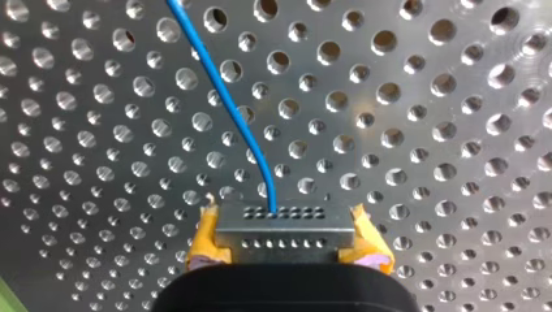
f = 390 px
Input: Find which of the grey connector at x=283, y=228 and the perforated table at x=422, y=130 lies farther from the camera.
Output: That would be the perforated table.
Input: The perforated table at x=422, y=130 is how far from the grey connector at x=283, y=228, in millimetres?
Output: Straight line: 82 millimetres.
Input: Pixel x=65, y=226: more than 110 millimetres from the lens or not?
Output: yes
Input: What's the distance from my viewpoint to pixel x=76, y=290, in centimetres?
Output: It's 25.9 centimetres away.
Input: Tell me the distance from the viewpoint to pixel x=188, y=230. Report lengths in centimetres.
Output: 21.4 centimetres, roughly.
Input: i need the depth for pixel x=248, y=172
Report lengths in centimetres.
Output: Somewhere near 18.8 centimetres.
